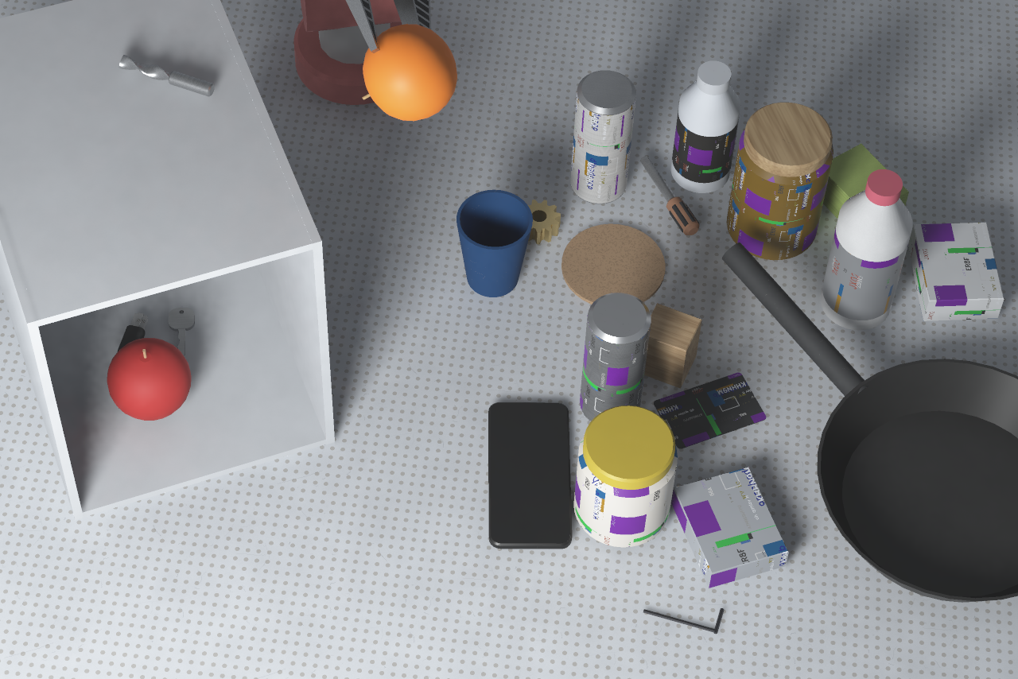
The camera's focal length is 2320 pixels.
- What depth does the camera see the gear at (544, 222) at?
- 7.0 ft
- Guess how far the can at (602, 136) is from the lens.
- 6.8 ft
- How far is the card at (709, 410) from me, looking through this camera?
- 6.7 ft
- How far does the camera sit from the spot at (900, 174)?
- 7.2 ft
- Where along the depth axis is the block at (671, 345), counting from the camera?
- 6.6 ft
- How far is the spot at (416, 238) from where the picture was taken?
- 7.0 ft
